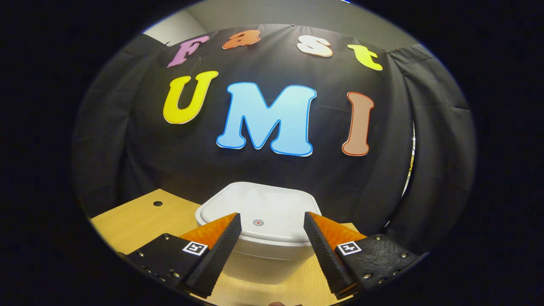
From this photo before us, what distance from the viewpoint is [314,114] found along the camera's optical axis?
0.45m

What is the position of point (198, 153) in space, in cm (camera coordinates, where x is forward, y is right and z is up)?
(50.9, -31.9, 1.9)

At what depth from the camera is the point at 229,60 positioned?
0.46 meters

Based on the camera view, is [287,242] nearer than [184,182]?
Yes

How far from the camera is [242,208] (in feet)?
0.69

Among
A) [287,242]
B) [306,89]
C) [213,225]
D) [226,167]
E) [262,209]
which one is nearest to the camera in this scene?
[213,225]

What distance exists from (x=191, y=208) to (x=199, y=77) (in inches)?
28.25

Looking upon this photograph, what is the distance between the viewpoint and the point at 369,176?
0.50 metres

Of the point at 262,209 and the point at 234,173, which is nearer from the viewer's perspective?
the point at 262,209

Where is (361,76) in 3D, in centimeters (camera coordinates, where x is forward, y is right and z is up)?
(42.3, 41.8, 43.1)

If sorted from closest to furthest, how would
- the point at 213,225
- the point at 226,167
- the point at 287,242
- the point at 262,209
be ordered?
the point at 213,225 → the point at 287,242 → the point at 262,209 → the point at 226,167

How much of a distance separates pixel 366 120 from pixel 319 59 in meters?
0.38

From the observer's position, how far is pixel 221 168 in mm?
511

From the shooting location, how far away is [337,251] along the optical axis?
61mm

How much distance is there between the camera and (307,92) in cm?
43.6

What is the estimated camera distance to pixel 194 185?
549 millimetres

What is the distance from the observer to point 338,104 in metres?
0.44

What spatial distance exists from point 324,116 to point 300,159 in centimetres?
20.1

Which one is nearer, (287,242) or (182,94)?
(287,242)

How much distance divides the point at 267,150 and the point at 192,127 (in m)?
0.35

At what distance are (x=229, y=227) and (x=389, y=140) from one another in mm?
686

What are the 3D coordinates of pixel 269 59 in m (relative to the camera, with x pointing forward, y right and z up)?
(0.448, -0.017, 0.492)

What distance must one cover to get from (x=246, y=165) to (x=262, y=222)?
0.34 metres
